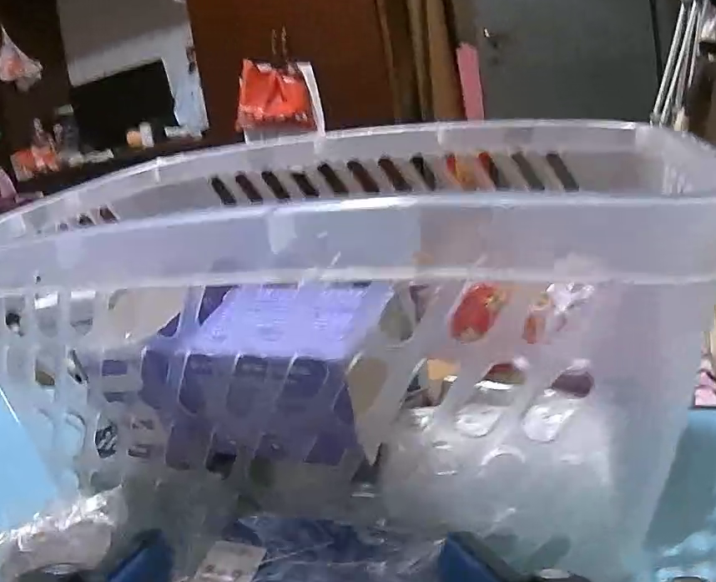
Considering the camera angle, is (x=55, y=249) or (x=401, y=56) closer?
(x=55, y=249)

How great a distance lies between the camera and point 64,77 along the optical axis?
9.899 ft

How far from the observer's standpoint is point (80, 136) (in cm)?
292.3

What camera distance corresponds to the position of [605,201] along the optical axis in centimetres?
11.0

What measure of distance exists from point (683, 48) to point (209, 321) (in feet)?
5.815

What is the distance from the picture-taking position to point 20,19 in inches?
107.15

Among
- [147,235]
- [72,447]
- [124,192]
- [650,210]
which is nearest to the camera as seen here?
[650,210]

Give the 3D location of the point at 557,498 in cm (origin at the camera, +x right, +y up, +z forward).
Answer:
(5.4, -5.3, 15.4)

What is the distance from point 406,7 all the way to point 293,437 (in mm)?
2566

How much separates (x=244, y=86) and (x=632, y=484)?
7.936 ft

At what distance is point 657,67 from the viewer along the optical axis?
227.6 centimetres

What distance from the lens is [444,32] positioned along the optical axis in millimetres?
2471

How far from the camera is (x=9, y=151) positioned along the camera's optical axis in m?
2.801

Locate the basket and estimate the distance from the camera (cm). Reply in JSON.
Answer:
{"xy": [356, 229], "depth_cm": 12.6}

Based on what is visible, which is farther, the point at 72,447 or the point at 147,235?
the point at 72,447

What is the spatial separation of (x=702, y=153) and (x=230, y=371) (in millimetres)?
165

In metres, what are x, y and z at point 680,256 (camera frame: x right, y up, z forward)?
(0.061, 0.009, 0.107)

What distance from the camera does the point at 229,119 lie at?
8.119ft
